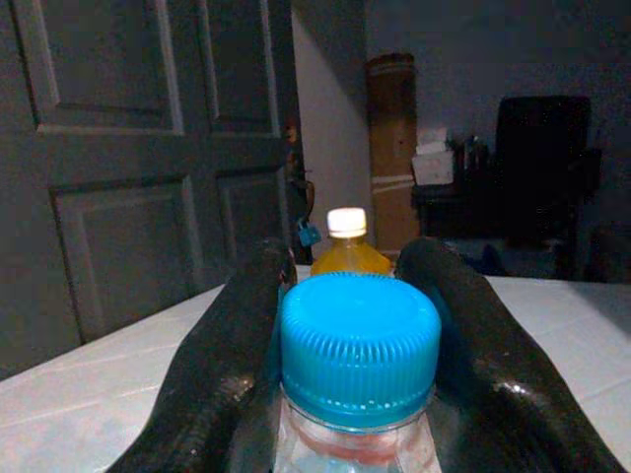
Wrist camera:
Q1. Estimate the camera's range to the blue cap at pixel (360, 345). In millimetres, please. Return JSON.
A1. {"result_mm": 62}

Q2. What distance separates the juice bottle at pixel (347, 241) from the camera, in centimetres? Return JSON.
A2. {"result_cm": 31.1}

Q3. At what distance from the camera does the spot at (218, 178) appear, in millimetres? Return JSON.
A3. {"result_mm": 870}

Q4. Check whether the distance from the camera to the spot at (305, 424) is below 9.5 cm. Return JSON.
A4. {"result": true}

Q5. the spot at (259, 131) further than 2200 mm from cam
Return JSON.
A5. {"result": false}

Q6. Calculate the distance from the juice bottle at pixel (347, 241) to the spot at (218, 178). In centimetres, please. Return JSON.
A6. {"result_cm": 61.8}

